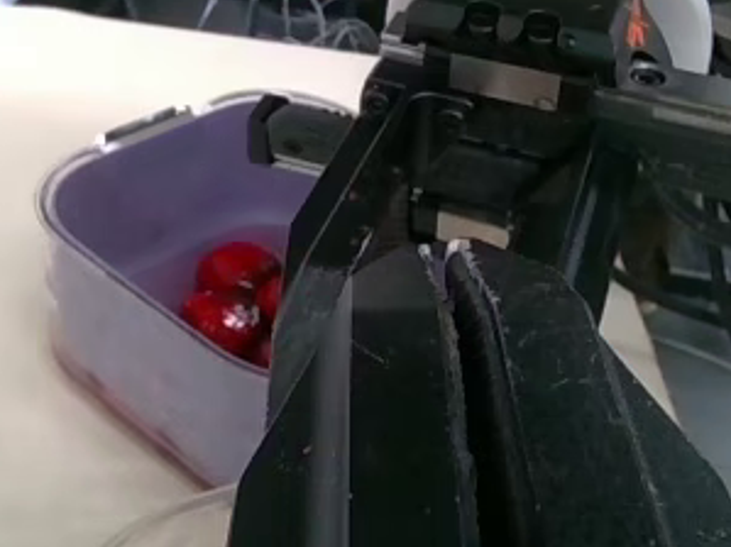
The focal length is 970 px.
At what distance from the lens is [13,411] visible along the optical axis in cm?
33.8

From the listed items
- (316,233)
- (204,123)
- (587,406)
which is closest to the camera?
(587,406)

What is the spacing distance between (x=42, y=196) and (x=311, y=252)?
0.206 metres

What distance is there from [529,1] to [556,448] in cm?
10.8

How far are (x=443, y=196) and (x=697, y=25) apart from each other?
6.1 cm

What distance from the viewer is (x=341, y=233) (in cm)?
14.2

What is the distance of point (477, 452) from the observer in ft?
0.225

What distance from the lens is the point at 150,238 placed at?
38.9 centimetres

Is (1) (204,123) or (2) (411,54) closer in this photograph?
(2) (411,54)

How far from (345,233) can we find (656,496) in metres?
0.085

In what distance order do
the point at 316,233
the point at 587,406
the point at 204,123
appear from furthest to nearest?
the point at 204,123
the point at 316,233
the point at 587,406

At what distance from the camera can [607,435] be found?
6.5 cm

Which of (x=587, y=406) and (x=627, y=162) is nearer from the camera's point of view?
(x=587, y=406)

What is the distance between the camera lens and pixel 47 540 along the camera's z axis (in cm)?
29.8

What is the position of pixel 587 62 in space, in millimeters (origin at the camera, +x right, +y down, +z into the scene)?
(35, -33, 150)

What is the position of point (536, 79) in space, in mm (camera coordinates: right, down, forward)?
(28, -31, 154)

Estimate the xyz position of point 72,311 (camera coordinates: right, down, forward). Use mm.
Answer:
(-98, 13, 319)

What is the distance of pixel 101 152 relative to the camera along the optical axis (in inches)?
13.47

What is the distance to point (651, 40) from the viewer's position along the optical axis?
0.573 feet

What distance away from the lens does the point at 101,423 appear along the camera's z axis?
33.9 cm

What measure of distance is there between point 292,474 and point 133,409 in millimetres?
268

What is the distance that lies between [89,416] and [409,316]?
28.7 centimetres
